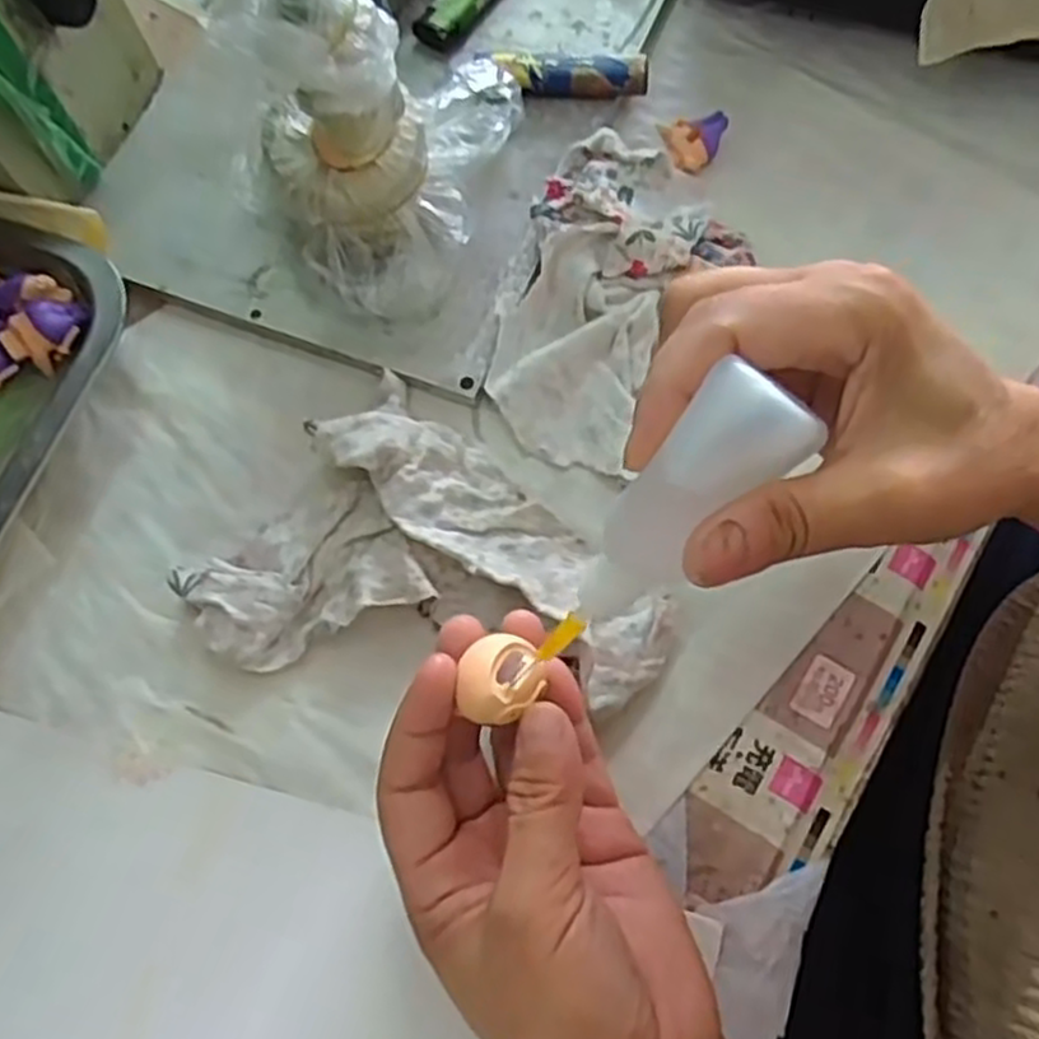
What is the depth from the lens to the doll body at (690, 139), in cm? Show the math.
Opposite edges: (660, 131), (726, 131)
Physical size across the view: about 3.0 cm
Size in the image = 726 - 660 = 66 px
Focal length: about 910 px
Depth = focal length * physical size / size in the image = 910 * 3.0 / 66 = 41.4 cm
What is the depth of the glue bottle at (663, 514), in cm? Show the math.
Opposite edges: (755, 369), (542, 660)
Physical size across the view: about 9.7 cm
Size in the image = sqrt((755 - 542)^2 + (660 - 369)^2) = 361 px
Depth = focal length * physical size / size in the image = 910 * 9.7 / 361 = 24.5 cm
